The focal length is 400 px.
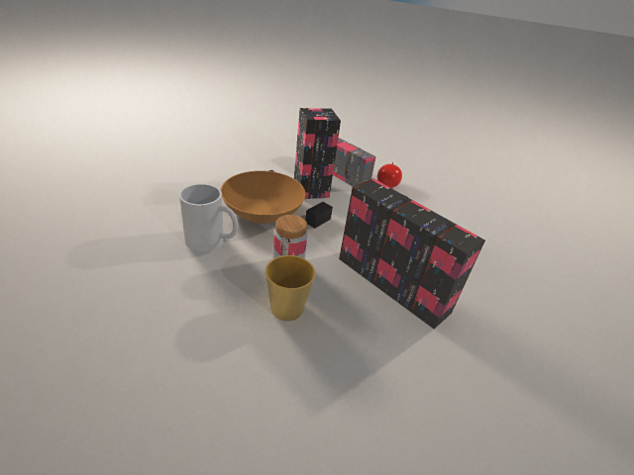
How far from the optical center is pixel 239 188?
35.71 inches

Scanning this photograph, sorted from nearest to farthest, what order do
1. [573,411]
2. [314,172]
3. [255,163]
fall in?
[573,411] < [314,172] < [255,163]

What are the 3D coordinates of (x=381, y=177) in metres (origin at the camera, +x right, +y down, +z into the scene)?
(0.165, -0.153, 1.010)

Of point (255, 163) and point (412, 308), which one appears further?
point (255, 163)

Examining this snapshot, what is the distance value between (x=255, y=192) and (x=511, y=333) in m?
0.603

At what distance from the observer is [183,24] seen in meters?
2.341

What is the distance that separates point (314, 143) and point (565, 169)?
88.3cm

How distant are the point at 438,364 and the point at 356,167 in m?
0.537

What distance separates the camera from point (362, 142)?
125.9 centimetres

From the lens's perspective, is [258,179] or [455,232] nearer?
[455,232]

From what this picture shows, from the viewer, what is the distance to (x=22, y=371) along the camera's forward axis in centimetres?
53.4

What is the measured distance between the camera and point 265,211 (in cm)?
88.8

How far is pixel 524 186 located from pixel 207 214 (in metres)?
0.900

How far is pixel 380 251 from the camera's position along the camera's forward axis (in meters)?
0.695

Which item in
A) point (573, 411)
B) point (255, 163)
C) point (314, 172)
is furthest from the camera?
point (255, 163)

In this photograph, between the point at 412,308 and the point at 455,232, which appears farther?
the point at 412,308

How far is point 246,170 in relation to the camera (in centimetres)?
103.3

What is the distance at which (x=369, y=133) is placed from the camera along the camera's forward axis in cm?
132.5

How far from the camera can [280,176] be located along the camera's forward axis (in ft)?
3.046

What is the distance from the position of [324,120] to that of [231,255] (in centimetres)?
34.6

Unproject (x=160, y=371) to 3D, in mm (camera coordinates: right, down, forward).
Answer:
(-218, 188, 555)

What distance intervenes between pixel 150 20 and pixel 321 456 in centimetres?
259.7

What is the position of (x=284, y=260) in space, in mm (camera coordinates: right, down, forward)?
(-53, 38, 652)
